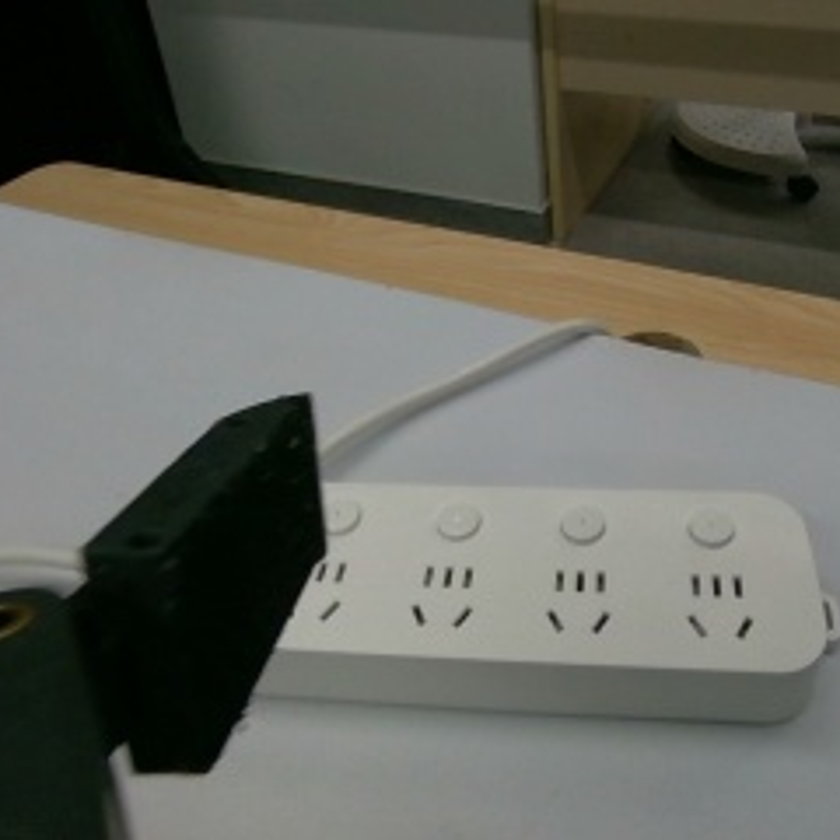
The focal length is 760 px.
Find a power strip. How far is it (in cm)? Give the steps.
Position in the image: (547, 593)
Opposite edges: (546, 712), (551, 488)
Apparent span = sqrt((551 - 546)^2 + (712 - 488)^2) = 224 px
Real span: about 7.5 cm
Depth = focal length * real span / apparent span = 760 * 7.5 / 224 = 25.4 cm
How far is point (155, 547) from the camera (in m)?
0.07
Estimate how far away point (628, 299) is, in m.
0.43
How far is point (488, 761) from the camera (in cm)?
23.4
